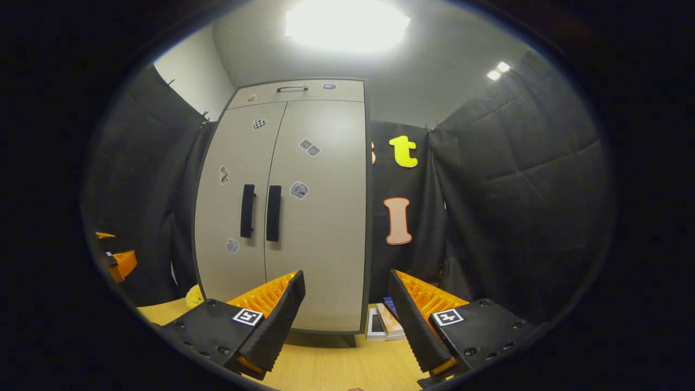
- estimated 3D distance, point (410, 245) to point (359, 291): 79.3 cm
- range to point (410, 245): 108.0 cm
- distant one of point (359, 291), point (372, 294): point (372, 294)
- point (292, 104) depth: 46.8 cm
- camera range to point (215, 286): 36.4 cm
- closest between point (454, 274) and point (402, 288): point (402, 288)
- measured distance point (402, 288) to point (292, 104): 59.8 cm
